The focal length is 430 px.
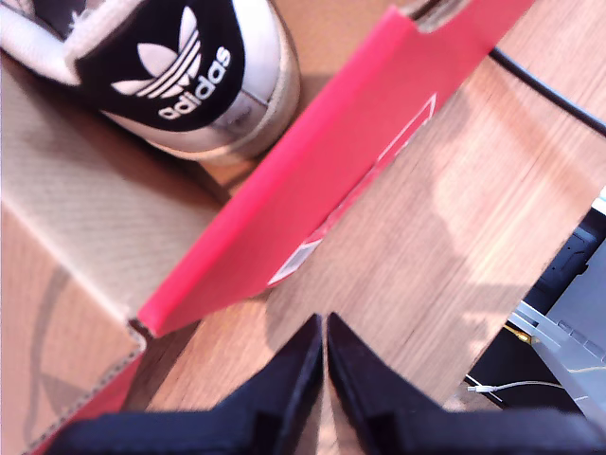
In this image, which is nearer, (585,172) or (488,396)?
(585,172)

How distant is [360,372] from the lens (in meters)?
0.093

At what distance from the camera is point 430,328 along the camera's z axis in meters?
0.193

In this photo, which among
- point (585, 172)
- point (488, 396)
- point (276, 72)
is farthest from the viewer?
point (488, 396)

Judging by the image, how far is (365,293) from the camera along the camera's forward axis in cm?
19.8

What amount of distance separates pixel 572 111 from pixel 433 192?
0.063m

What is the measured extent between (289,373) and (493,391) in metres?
0.915

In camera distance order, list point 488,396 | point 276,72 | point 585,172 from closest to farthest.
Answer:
point 276,72, point 585,172, point 488,396

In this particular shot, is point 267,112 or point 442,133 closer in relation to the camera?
point 267,112

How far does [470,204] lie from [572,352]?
55.0 cm

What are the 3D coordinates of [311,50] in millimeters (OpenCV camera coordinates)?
(-1, -86, 199)

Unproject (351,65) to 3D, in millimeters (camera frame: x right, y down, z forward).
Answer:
(5, -24, 61)

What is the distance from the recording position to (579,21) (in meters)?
0.177

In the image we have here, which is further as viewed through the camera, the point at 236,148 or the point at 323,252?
the point at 323,252

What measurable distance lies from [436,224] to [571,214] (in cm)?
5.4

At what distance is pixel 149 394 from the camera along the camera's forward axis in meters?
0.222

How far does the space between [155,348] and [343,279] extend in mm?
104

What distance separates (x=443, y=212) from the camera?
190 mm

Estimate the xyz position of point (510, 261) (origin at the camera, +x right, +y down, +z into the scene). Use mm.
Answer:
(85, 11, 185)

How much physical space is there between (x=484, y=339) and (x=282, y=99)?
133mm

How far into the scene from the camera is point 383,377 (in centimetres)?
9.1

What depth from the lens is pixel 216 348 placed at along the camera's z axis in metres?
0.214

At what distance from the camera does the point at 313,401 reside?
4.18 inches
